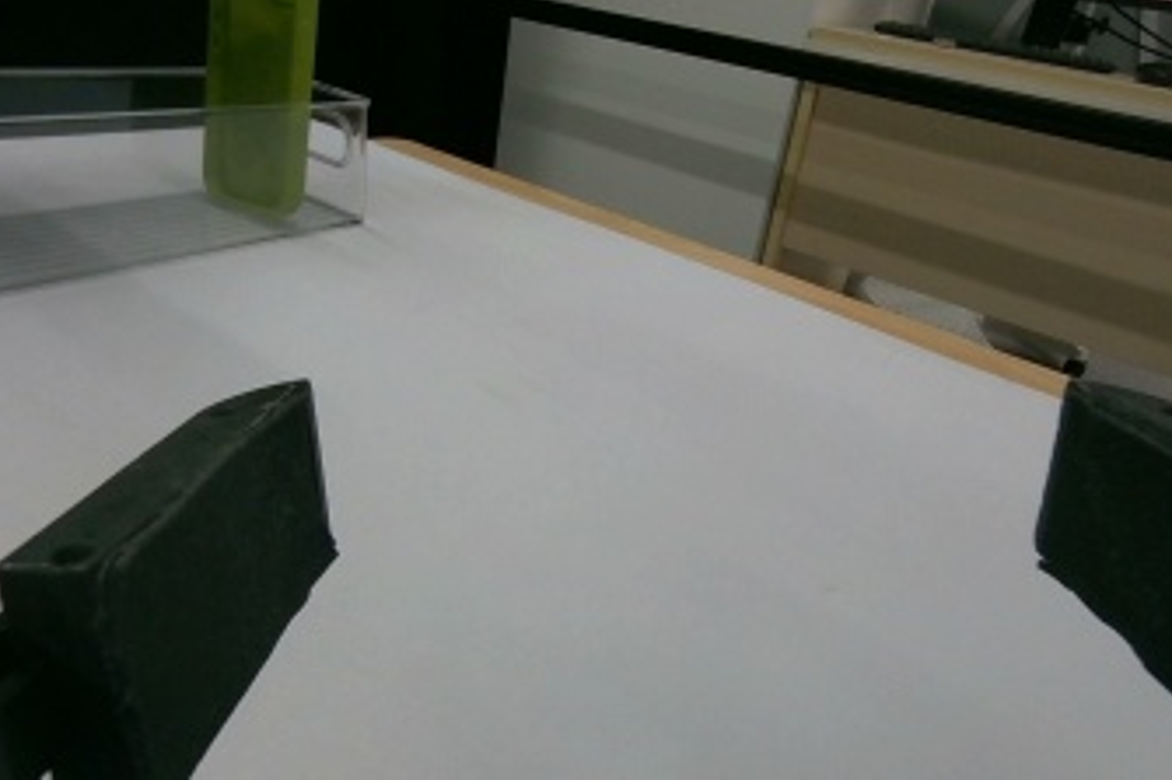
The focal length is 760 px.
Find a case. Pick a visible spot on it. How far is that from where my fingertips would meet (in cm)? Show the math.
Where the fingertips would meet: pixel (674, 404), depth ≈ 11.2 cm
Case: pixel (260, 85), depth ≈ 43.2 cm
Ahead = object depth − fingertip depth = 43.2 − 11.2 = 32.0 cm
Right of the fingertips ≈ -21.1 cm
Down from the fingertips ≈ -16.3 cm
Total distance = √(ahead² + right² + down²) = √(32.0² + (-21.1)² + (-16.3)²) = 41.7 cm
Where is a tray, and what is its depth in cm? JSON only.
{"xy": [89, 229], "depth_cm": 35.1}
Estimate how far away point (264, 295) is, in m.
0.362
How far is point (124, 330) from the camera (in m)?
0.315
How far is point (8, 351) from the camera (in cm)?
28.8
